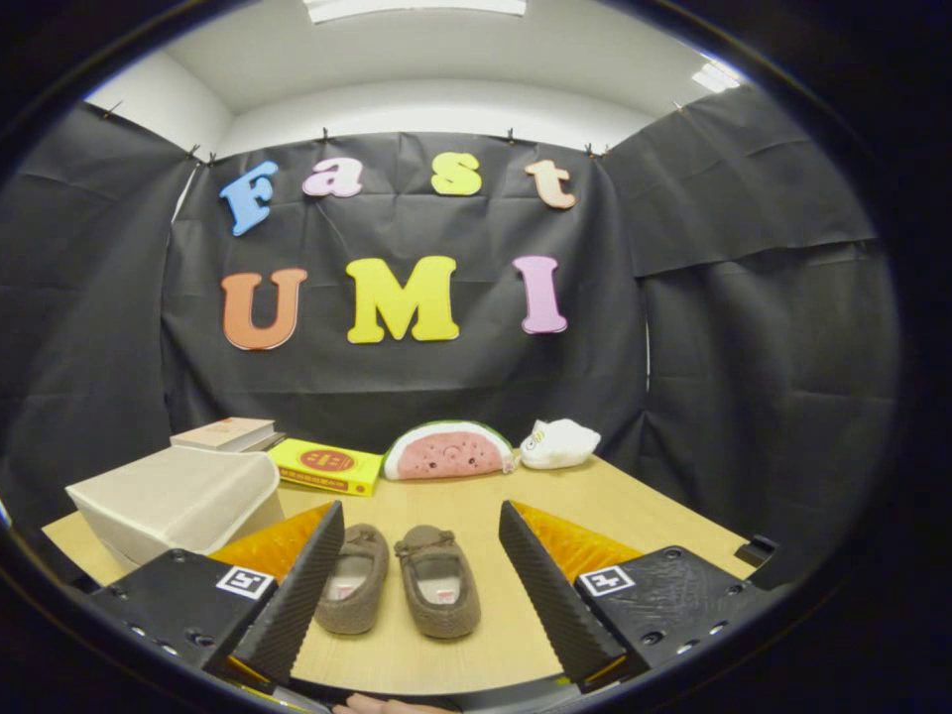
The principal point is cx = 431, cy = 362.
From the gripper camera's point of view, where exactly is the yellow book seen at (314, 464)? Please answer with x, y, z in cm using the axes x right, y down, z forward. (-25.4, 25.3, 63.0)
